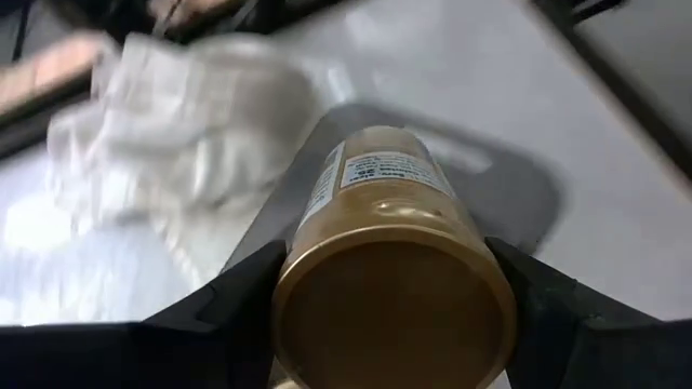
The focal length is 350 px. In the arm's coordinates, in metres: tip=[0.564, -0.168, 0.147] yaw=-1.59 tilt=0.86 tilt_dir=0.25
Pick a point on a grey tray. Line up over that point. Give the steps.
Grey tray: at (508, 189)
Spot straight below the gripper: (380, 258)
Offset right in the image: about 0.066 m
Offset up in the image: about 0.087 m
Image right, in the arm's axes = (cos(yaw), sin(yaw)) = (cos(-1.59), sin(-1.59)) = (-0.019, -1.000)
Image up, in the arm's axes = (-sin(yaw), cos(yaw)) = (1.000, -0.019)
Move = offset right * image right + offset up * image up = 0.066 * (-0.019, -1.000) + 0.087 * (1.000, -0.019) = (0.086, -0.068) m
Goal = tip + move = (0.564, -0.168) + (0.086, -0.068) = (0.650, -0.236) m
Length of the move = sqrt(0.086^2 + (-0.068)^2) = 0.110 m
Lined up before the move (within 0.02 m)? 0.110 >= 0.02, so no
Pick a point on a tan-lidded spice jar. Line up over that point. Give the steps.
Tan-lidded spice jar: at (391, 270)
Spot straight below the gripper: (380, 258)
Offset right in the image: about 0.009 m
Offset up in the image: about -0.013 m
Image right, in the arm's axes = (cos(yaw), sin(yaw)) = (cos(-1.59), sin(-1.59)) = (-0.019, -1.000)
Image up, in the arm's axes = (-sin(yaw), cos(yaw)) = (1.000, -0.019)
Move = offset right * image right + offset up * image up = 0.009 * (-0.019, -1.000) + (-0.013) * (1.000, -0.019) = (-0.013, -0.009) m
Goal = tip + move = (0.564, -0.168) + (-0.013, -0.009) = (0.551, -0.177) m
Length of the move = sqrt((-0.013)^2 + (-0.009)^2) = 0.016 m
Lined up before the move (within 0.02 m)? 0.016 < 0.02, so yes
